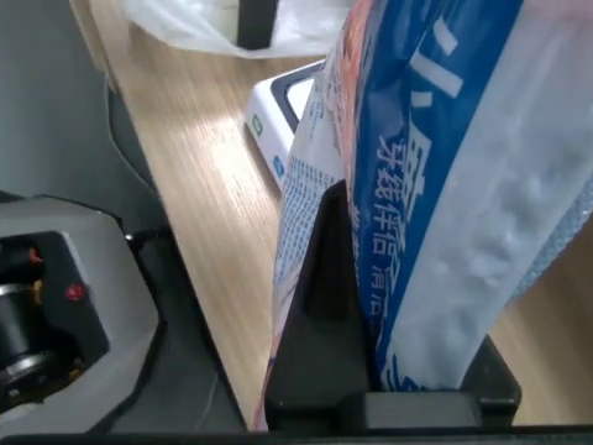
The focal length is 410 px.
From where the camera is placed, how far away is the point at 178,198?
34.4cm

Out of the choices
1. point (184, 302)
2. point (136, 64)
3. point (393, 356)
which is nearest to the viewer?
point (393, 356)

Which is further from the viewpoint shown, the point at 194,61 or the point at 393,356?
the point at 194,61

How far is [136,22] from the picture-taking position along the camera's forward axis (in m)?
0.36

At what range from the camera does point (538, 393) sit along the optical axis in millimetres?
349

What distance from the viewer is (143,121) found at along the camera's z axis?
0.36 m

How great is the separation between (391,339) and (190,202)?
302 mm

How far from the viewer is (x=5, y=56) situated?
1096mm

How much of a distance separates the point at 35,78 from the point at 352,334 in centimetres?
129.4

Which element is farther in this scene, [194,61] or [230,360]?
[194,61]

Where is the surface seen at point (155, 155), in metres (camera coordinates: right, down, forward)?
(-0.120, -0.057, 0.353)

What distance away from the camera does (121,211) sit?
1031 mm

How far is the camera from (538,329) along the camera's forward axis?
14.55 inches

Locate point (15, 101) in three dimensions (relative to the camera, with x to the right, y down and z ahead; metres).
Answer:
(-0.705, -0.303, 1.061)

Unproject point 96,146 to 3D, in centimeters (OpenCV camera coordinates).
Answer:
(-50.8, -19.5, 106.7)

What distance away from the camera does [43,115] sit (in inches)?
41.96

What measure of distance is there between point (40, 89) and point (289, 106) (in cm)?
103.9

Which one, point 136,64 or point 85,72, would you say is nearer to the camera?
point 136,64

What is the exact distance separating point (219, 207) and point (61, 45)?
1.09m

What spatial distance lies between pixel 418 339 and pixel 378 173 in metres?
0.03

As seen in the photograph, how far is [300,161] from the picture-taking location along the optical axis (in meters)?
0.14

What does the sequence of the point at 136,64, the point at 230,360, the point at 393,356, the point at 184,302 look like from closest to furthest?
the point at 393,356
the point at 230,360
the point at 136,64
the point at 184,302

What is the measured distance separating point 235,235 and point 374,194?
11.20 inches
